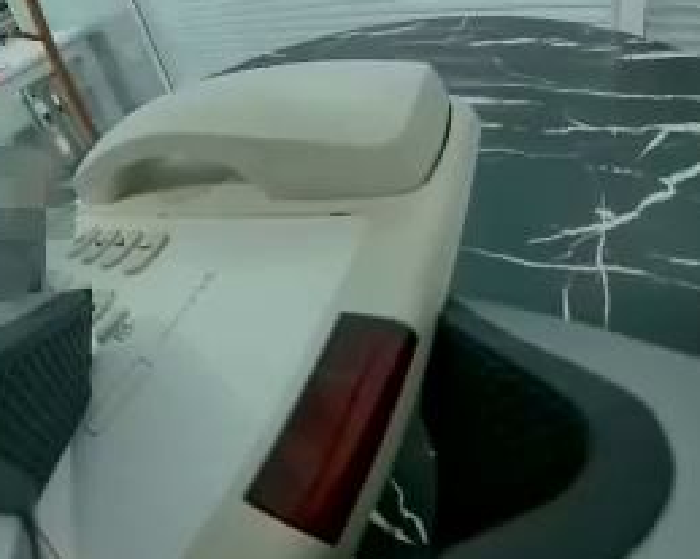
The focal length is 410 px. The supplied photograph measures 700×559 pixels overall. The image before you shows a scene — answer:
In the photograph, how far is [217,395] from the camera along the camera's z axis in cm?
8.2

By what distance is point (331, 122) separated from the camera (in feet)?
0.304

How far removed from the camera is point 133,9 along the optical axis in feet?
2.803

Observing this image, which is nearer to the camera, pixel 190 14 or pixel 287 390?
pixel 287 390

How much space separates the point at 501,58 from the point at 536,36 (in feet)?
0.251

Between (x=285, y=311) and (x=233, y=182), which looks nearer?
(x=285, y=311)

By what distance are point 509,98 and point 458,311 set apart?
1.292 feet

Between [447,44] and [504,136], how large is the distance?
9.05 inches

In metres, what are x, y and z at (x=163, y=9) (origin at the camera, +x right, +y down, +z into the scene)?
(-0.478, -0.674, 0.815)

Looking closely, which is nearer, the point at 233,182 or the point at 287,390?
the point at 287,390

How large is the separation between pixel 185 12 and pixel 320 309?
103.0 cm

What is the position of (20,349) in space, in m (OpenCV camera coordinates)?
(-0.056, 0.017, 0.063)

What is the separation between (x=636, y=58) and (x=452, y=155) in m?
0.466

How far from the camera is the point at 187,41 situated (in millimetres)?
870

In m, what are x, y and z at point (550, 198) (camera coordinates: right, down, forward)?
(0.155, -0.053, 0.311)

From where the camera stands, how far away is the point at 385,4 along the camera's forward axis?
58.2 centimetres

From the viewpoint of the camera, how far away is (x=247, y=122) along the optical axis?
94 millimetres

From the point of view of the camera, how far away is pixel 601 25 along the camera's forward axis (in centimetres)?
45.1

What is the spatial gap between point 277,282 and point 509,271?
226 mm

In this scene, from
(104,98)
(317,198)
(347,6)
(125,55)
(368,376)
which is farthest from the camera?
(104,98)

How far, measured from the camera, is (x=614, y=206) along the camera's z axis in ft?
0.953

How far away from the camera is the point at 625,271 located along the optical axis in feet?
0.854

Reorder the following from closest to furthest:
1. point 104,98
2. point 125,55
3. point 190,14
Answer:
point 190,14 < point 125,55 < point 104,98
